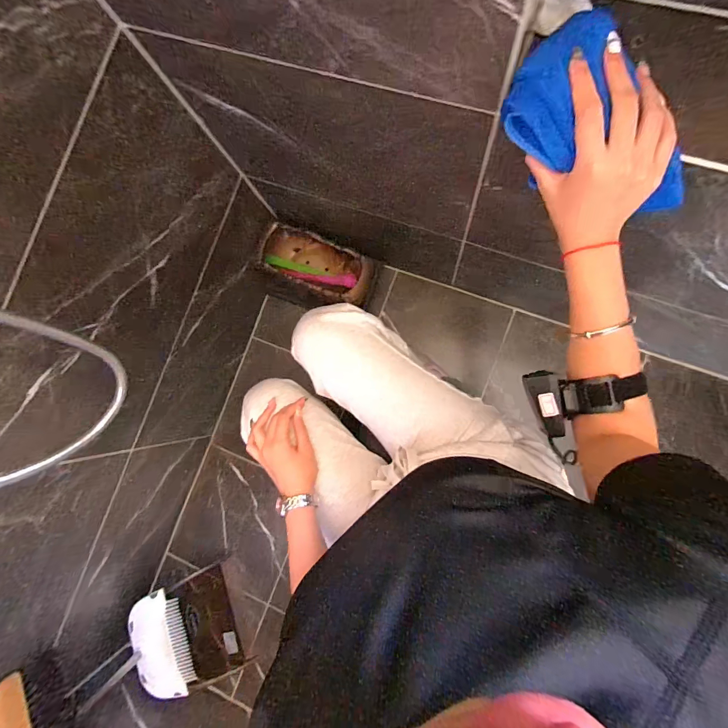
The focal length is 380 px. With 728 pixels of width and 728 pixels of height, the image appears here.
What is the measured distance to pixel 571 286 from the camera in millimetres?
384

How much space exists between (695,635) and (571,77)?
1.211ft

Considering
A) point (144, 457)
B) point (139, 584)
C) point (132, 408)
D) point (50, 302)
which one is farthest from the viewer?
point (139, 584)

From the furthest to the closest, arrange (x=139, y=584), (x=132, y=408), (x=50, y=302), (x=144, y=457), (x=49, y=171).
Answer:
(x=139, y=584) > (x=144, y=457) > (x=132, y=408) > (x=50, y=302) > (x=49, y=171)

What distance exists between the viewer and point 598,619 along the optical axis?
0.540 ft

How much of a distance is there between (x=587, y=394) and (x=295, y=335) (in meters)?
0.39

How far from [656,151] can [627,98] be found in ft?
0.16

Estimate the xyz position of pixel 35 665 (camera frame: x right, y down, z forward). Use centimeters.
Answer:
(-58.9, 54.0, 67.9)

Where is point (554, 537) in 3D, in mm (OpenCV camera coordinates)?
(104, 95, 208)

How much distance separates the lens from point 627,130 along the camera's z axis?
11.99 inches

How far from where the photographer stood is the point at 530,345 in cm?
89.4

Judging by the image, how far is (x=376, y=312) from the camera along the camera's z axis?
95.3 cm

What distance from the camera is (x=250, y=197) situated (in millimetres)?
770

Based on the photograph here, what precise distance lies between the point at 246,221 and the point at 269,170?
0.366 feet

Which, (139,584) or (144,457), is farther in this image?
(139,584)

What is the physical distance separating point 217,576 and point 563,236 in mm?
1028

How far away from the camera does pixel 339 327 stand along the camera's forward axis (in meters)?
0.56

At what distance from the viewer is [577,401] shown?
389mm

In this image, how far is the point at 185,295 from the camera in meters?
0.71

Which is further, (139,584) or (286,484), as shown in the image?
(139,584)

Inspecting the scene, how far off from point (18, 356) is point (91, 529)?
1.326 feet

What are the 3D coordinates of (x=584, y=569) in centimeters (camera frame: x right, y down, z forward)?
(10.8, 10.1, 18.6)

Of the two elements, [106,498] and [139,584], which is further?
[139,584]
